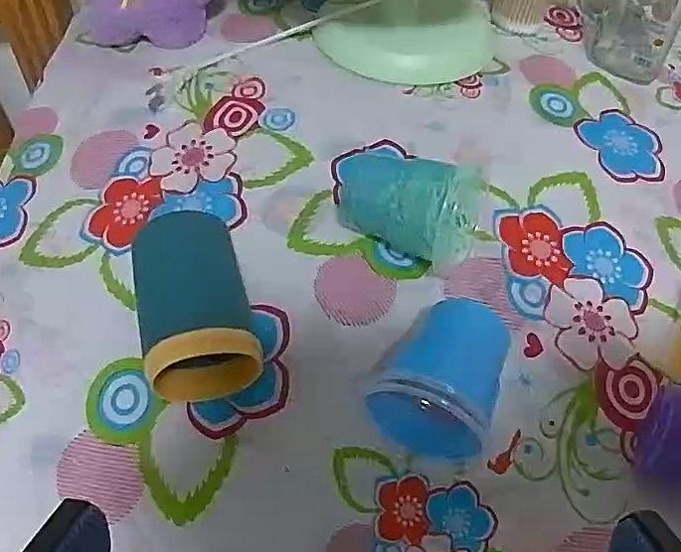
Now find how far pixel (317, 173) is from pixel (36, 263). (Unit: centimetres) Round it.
22 cm.
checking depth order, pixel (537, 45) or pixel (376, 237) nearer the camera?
Pixel (376, 237).
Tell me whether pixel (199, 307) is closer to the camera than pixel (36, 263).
Yes.
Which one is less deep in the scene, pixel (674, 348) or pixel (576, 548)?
Pixel (576, 548).
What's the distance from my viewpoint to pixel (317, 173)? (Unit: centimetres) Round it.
46 cm.
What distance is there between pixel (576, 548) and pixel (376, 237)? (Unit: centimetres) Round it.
24 cm.
